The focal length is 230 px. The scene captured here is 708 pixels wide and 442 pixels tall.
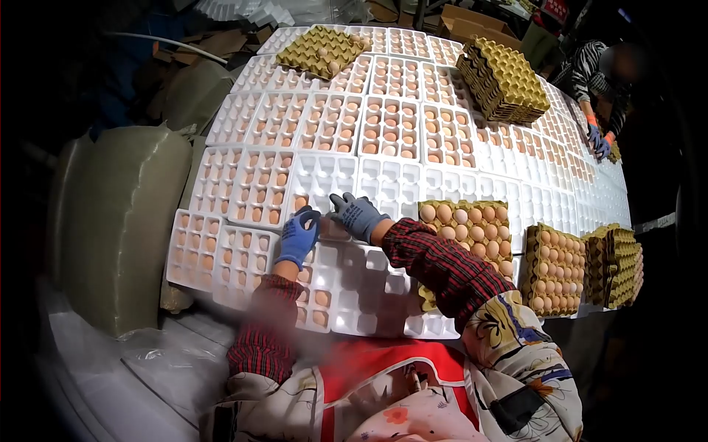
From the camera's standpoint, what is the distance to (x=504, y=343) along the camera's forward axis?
195mm

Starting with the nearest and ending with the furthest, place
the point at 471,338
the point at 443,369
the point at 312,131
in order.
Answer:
the point at 443,369 → the point at 471,338 → the point at 312,131

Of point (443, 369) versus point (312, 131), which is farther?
point (312, 131)

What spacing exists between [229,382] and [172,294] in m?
0.556

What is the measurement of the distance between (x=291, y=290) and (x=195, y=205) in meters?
0.525

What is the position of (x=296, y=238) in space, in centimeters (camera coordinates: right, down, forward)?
(-11.2, 3.8, 47.6)

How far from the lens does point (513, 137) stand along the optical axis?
0.633 meters

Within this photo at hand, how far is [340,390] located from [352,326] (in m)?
0.354

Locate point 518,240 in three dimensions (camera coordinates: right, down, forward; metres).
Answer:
(0.539, 0.063, 0.568)

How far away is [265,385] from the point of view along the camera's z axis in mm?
238

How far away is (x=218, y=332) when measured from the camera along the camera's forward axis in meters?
0.801

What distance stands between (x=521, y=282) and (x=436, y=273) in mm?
452

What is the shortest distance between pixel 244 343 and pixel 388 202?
49.6 cm

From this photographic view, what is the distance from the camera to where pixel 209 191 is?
0.652 meters

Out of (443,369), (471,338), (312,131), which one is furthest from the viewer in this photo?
(312,131)

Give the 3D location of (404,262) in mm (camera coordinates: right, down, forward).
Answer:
(101, 75, 400)

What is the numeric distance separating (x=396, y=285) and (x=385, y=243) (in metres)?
0.259

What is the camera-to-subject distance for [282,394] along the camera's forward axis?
8.91 inches

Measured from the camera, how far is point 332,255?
0.687m

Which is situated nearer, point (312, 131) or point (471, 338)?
point (471, 338)

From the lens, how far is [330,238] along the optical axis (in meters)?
0.592

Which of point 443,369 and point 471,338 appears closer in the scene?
point 443,369

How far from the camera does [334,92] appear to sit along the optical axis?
2.239 ft
